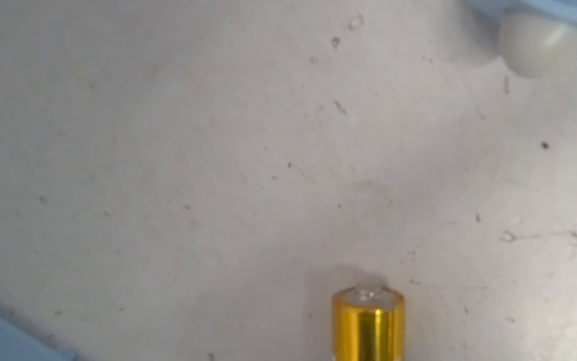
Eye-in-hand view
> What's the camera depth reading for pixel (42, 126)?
~104 millimetres
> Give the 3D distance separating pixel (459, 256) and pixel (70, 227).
~82 millimetres
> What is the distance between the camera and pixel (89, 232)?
~104 millimetres
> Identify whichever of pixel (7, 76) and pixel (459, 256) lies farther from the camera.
Pixel (7, 76)
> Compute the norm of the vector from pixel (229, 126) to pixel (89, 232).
~38 millimetres
